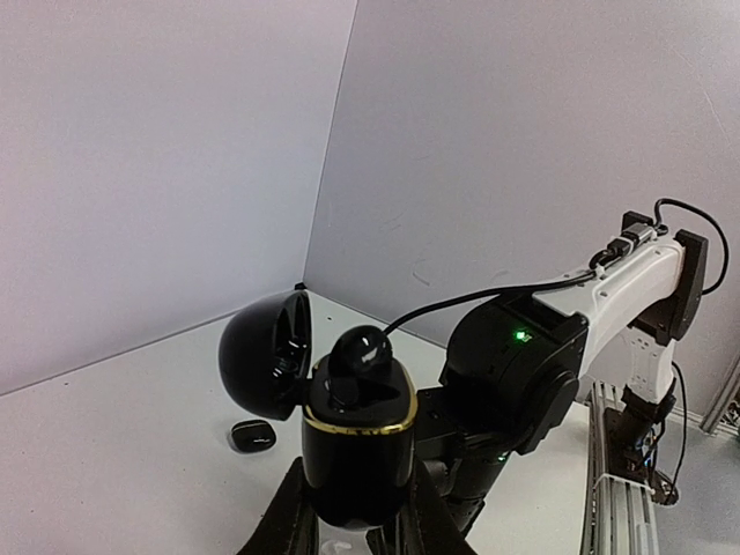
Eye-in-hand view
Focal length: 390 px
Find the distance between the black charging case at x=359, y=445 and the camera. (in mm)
~71 millimetres.

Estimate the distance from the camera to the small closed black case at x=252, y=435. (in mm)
~443 millimetres.

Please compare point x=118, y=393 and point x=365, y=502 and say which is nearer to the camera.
Point x=365, y=502.

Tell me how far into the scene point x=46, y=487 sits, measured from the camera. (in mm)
~285 millimetres.

